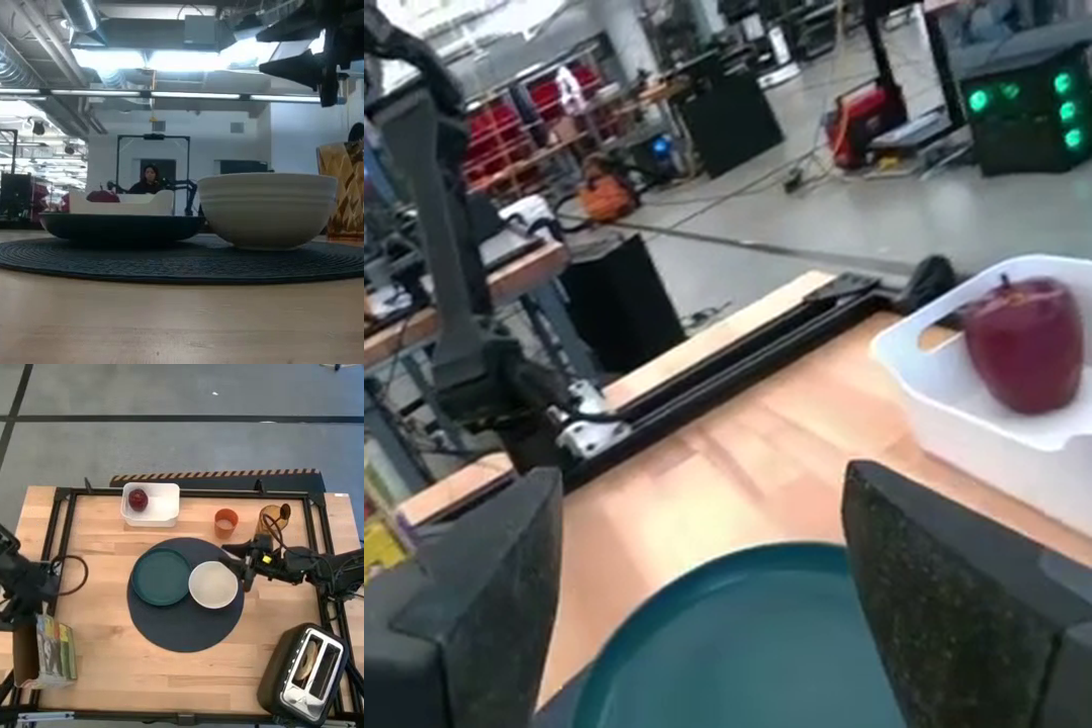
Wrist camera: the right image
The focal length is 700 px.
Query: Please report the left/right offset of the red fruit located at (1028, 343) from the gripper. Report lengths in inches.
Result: Right: 9.3 in.
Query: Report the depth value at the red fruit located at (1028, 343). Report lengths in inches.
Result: 16.9 in.
